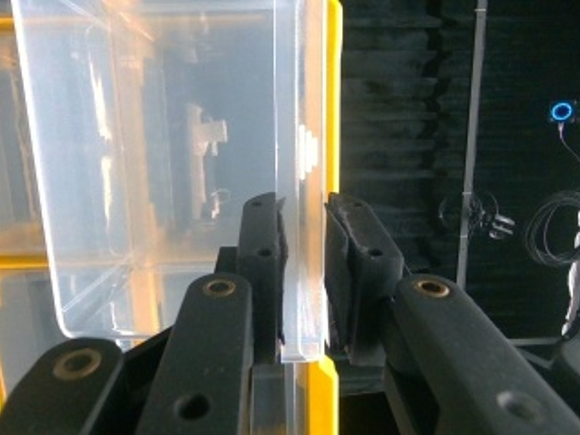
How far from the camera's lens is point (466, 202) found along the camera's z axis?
212.1 centimetres

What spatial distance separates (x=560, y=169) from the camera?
2.175 m

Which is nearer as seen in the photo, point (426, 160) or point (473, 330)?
point (473, 330)

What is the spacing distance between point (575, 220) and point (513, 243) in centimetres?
84.0

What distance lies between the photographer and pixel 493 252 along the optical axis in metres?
2.170

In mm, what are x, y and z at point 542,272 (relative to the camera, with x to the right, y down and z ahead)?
(1377, 302, 2206)

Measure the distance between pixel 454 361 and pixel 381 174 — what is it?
2.118 meters

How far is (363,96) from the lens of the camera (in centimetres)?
205.2

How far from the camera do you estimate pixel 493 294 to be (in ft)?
7.285

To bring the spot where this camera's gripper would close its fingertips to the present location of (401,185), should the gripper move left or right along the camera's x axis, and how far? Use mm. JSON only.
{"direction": "right", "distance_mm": 586}

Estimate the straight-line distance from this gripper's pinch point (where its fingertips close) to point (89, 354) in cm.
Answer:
6.5

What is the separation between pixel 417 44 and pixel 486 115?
517 mm

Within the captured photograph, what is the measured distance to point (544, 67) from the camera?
210.3cm

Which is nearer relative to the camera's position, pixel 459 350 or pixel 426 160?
pixel 459 350

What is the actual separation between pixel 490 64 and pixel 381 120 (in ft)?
2.070

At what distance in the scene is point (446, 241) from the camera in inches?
85.55

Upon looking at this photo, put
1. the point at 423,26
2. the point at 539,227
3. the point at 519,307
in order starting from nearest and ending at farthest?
the point at 539,227 < the point at 423,26 < the point at 519,307

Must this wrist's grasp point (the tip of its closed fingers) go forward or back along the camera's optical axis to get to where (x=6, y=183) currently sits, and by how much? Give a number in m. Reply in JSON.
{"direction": "forward", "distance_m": 0.084}

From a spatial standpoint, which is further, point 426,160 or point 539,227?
point 426,160

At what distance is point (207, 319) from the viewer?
6.4 cm

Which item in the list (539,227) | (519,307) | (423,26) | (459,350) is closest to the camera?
(459,350)

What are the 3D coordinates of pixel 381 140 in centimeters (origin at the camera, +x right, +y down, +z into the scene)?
(47.5, -40.3, 208.5)

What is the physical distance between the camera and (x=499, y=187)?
2155 mm

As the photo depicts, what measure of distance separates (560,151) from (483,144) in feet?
1.391

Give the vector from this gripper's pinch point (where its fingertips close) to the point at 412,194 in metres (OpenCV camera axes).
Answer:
(0.646, -0.127, 2.021)

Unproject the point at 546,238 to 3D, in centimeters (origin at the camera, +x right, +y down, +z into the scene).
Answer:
(85.7, 7.0, 135.5)

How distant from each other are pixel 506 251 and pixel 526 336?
52.5 centimetres
